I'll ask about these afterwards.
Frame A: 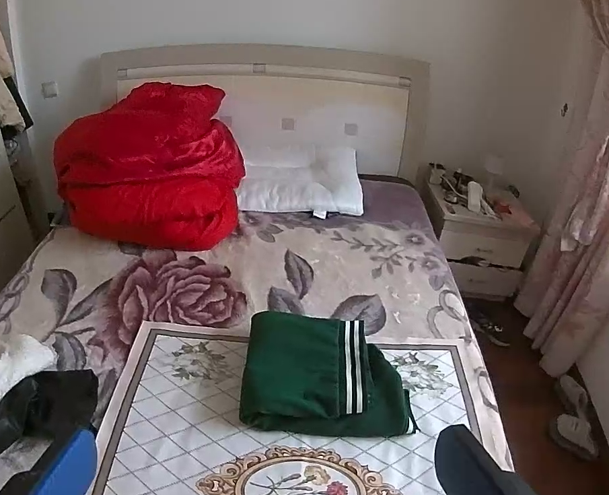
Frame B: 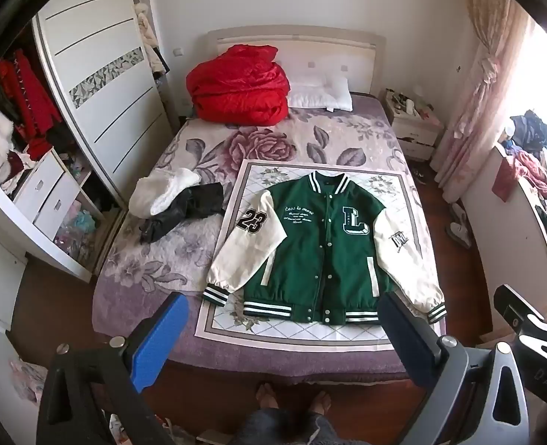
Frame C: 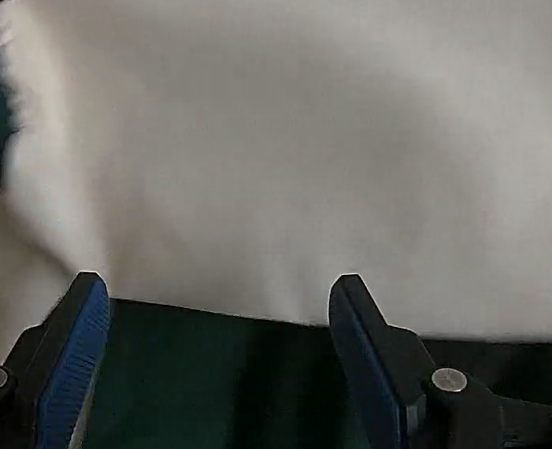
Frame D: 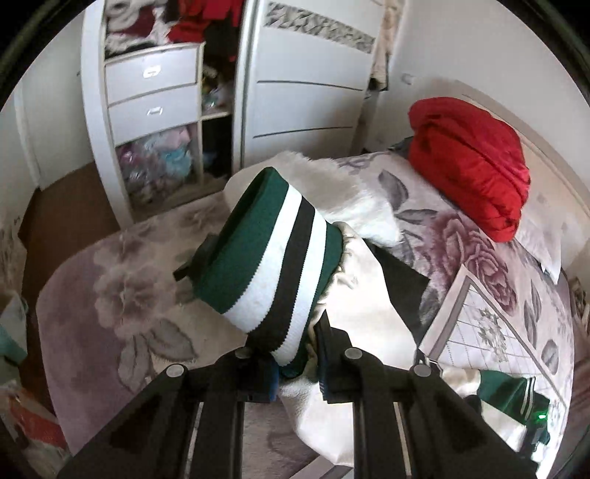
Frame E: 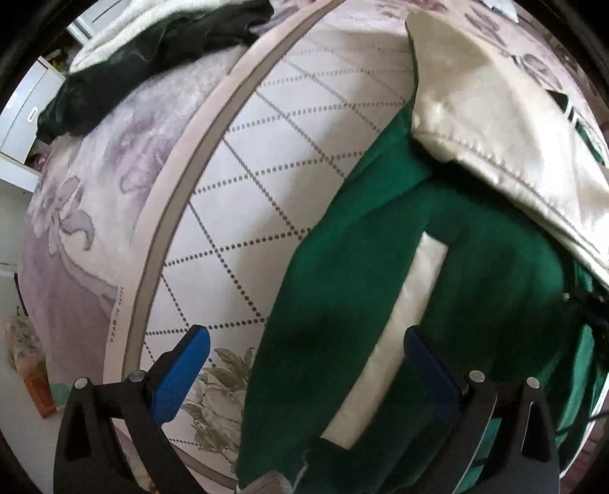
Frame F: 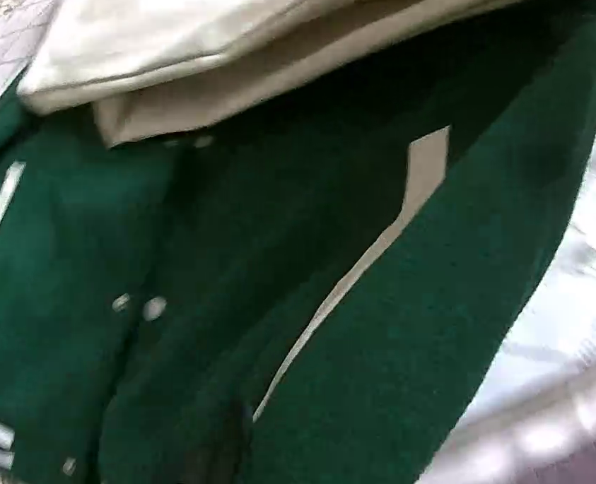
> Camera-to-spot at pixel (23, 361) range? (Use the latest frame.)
around 0.8ft
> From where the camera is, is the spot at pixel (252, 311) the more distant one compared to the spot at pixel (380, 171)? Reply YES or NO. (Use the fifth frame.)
YES
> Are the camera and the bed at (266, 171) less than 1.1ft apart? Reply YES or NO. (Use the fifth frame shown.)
YES
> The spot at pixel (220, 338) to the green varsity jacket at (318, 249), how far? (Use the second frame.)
around 1.6ft
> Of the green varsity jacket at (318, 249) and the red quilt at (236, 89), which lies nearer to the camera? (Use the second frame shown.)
the green varsity jacket
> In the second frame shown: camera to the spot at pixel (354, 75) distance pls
around 4.8ft
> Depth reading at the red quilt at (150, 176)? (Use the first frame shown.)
around 3.9ft
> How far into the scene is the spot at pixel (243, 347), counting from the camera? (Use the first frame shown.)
around 3.1ft
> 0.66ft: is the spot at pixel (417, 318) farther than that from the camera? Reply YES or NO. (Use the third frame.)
NO
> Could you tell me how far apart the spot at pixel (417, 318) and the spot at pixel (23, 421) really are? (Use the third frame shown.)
around 0.4ft
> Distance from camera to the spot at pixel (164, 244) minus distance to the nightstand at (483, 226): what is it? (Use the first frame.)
around -1.4ft
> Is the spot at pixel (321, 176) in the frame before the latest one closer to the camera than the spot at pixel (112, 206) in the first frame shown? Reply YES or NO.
YES
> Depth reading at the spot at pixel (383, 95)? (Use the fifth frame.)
around 0.6ft
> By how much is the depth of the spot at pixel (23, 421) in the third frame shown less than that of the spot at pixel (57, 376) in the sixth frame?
0.6ft
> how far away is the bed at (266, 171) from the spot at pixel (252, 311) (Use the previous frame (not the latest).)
around 0.4ft
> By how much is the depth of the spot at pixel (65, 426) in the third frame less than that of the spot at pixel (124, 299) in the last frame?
0.6ft
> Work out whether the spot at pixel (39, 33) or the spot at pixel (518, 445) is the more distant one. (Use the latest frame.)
the spot at pixel (39, 33)
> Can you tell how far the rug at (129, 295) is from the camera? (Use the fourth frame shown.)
around 1.0ft
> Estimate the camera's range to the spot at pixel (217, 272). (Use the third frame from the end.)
around 0.2ft
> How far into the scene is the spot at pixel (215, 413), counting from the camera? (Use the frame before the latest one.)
around 0.5ft
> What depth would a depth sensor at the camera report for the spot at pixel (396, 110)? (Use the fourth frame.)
around 4.6ft
